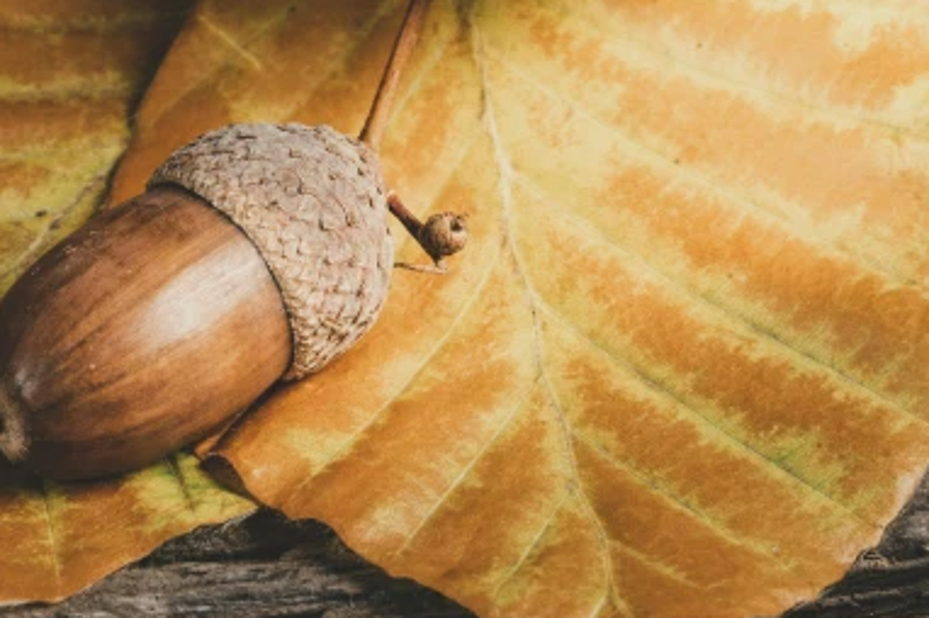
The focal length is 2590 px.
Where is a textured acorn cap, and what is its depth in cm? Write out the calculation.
Pixel: (300, 225)
Edge pixels: (234, 127), (370, 327)
Span in the image = √((370 - 234)² + (327 - 127)²) = 242 px
Actual span ≈ 1.7 cm
Distance from the camera = focal length × actual span / span in the image = 2590 × 1.7 / 242 = 18.2 cm
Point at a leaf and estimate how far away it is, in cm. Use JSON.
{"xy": [621, 254], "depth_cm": 19.0}
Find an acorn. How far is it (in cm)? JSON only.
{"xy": [205, 283], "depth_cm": 17.8}
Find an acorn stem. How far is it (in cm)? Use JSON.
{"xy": [409, 30], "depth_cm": 19.5}
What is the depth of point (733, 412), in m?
0.182
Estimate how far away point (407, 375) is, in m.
0.187
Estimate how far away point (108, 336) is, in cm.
17.5
